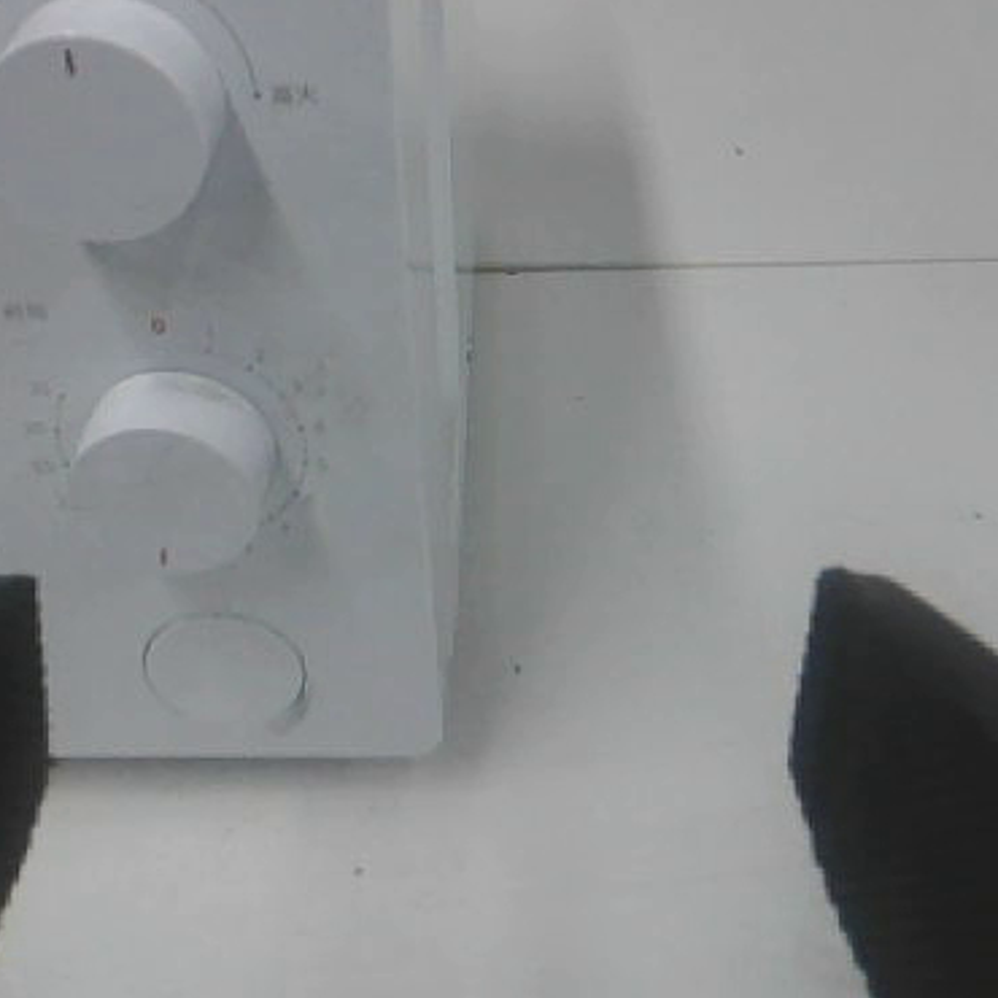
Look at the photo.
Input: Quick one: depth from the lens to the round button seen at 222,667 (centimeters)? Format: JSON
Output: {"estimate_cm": 29.9}
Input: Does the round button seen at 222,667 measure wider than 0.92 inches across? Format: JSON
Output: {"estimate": true}
